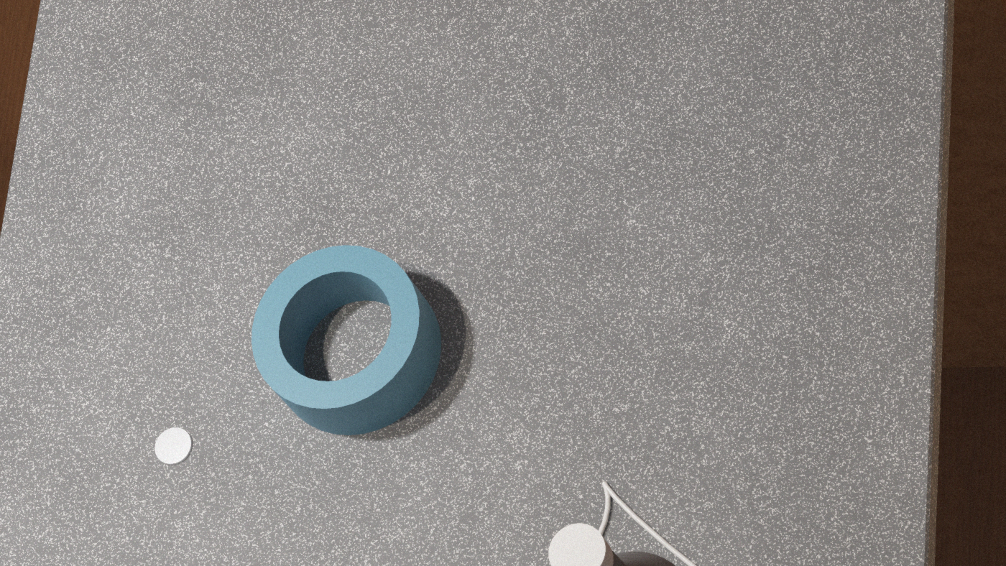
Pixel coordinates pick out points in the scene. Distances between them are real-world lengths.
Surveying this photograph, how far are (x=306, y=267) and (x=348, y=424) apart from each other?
106 millimetres

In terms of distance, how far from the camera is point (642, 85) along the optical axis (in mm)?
1950

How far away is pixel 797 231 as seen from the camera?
187.7 centimetres

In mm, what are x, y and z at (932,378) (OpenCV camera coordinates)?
(263, 59, 1813)

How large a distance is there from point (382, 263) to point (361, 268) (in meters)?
0.015

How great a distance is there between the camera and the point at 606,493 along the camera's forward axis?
183.8 centimetres

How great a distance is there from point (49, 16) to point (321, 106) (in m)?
0.231

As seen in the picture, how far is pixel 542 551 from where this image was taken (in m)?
1.837

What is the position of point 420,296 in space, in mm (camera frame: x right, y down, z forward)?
(-53, 9, 1896)

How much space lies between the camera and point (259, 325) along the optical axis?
190.2 centimetres

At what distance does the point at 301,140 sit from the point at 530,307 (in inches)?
8.47

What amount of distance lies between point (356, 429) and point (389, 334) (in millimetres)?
70

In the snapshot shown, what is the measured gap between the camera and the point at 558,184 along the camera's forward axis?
1.938 m

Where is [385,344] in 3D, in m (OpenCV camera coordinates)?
(-0.074, 0.039, 1.871)

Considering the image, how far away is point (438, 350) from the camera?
75.11 inches

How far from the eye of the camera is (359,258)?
1.901 meters

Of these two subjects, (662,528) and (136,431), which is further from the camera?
(136,431)

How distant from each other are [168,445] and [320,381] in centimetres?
13.0

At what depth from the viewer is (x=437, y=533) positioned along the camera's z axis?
1862mm
